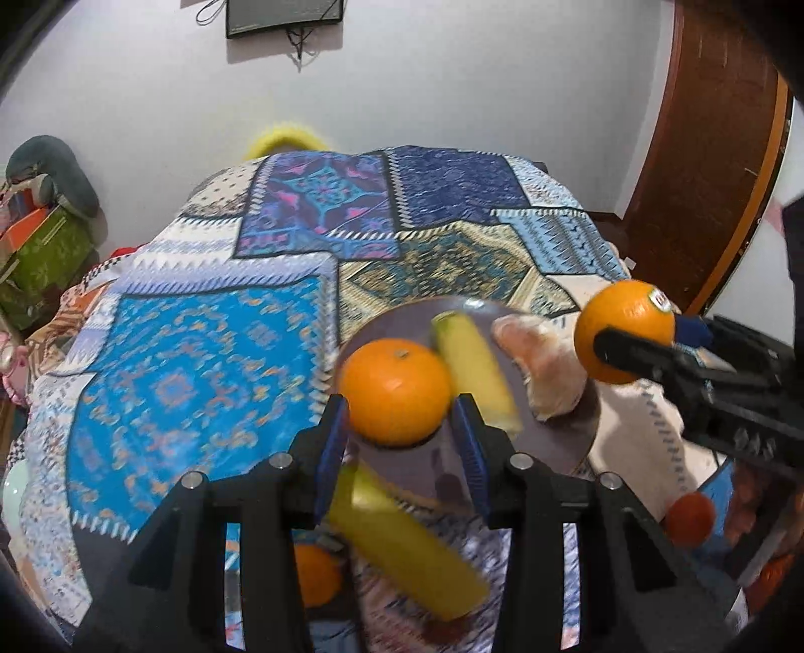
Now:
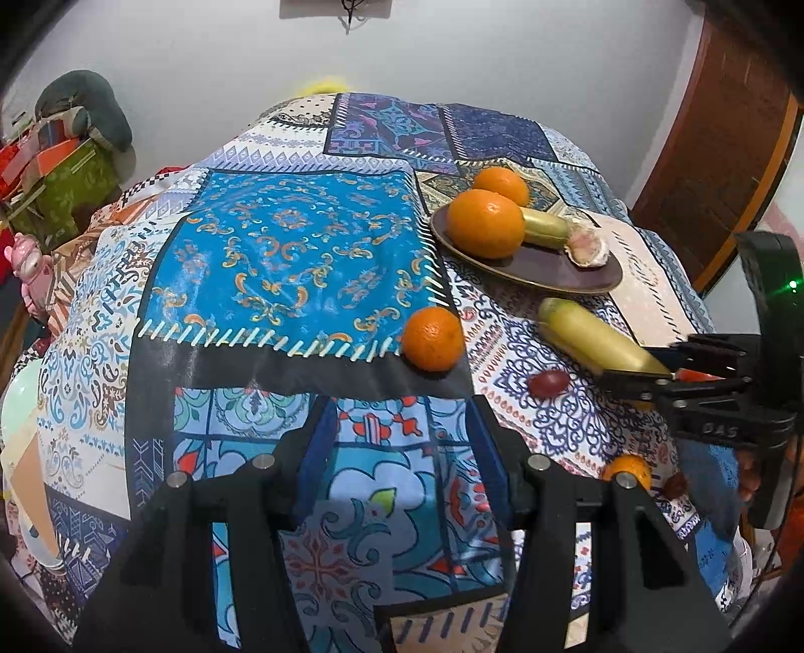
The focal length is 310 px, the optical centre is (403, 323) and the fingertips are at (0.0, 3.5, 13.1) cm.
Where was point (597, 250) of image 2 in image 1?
[567, 387]
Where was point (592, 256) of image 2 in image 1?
[558, 401]
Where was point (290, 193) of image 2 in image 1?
[184, 337]
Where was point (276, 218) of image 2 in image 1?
[159, 392]
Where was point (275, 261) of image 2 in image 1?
[159, 457]
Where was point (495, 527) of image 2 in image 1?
out of view
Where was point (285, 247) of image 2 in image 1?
[166, 439]
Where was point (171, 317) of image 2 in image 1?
[90, 510]
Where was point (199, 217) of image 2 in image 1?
[93, 393]
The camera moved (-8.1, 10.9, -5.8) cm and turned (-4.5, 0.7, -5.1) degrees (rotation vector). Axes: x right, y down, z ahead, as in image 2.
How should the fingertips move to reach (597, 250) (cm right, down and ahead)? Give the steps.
Match in image 1: (567, 387)
Lens distortion: too large to triangulate
Depth ~ 25.0 cm
Right of the camera ~ 18.7 cm
Down from the camera ~ -7.1 cm
Offset = (right, down, depth) - fingertips = (18.7, -7.1, 25.0) - (0.0, 3.5, 13.1) = (18.7, -10.6, 11.9) cm
Between the fingers? no
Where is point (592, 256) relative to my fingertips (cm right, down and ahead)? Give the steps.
Match in image 1: (558, 401)
Lens distortion: too large to triangulate
Depth ~ 25.1 cm
Right of the camera ~ 18.0 cm
Down from the camera ~ -6.4 cm
Offset = (right, down, depth) - fingertips = (18.0, -6.4, 25.1) - (0.0, 3.5, 13.1) = (18.0, -9.9, 12.0) cm
Between the fingers? no
